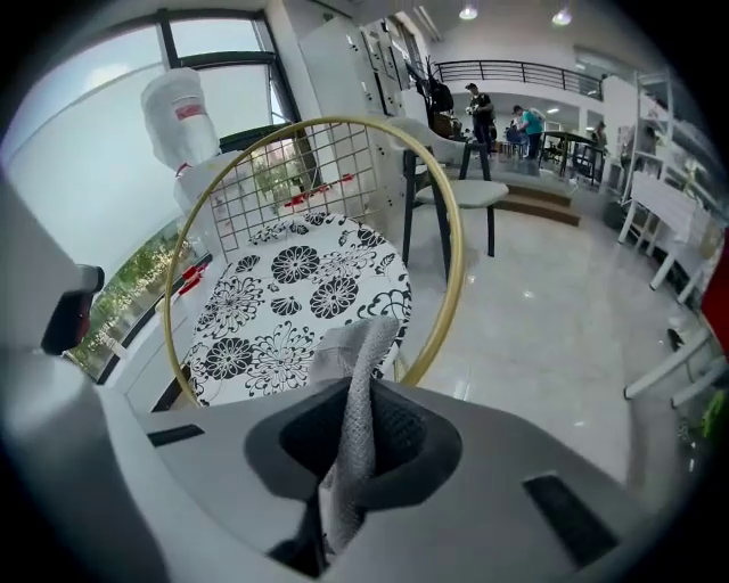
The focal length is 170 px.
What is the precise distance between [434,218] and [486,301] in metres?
1.033

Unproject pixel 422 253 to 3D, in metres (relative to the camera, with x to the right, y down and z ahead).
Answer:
(0.420, -0.283, 1.122)

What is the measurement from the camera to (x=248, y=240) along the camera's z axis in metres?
0.341

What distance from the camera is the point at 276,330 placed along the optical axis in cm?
26.3

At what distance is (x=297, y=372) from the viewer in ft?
0.678

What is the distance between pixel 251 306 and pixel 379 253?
260 mm

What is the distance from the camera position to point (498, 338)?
0.591m

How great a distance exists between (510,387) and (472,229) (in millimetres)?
1146

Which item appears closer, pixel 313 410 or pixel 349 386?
pixel 313 410

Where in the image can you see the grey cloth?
[354, 376]

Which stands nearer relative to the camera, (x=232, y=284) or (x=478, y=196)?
(x=232, y=284)

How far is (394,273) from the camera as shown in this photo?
0.725ft

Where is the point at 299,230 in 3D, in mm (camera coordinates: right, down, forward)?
(-125, -131, 329)

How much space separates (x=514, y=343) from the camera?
1.814 ft

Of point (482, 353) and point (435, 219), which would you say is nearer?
point (482, 353)

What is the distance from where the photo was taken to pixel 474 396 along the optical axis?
1.584 feet

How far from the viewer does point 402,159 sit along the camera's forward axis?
571 millimetres

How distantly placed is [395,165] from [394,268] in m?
1.672
